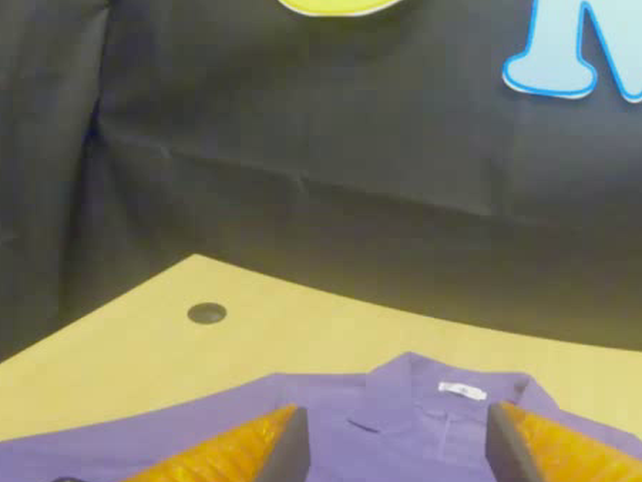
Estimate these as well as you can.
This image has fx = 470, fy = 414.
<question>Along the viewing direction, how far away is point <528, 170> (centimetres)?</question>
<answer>It's about 50.4 centimetres away.</answer>
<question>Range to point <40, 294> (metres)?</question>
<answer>That's 0.964 metres.</answer>
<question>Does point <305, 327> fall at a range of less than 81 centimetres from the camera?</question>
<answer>Yes.</answer>
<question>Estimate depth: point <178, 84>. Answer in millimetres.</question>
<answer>728 millimetres, roughly.</answer>
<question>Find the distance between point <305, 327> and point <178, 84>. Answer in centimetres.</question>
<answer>Roughly 50.4 centimetres in a straight line.</answer>
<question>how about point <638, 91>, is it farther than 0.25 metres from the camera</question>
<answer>Yes.</answer>
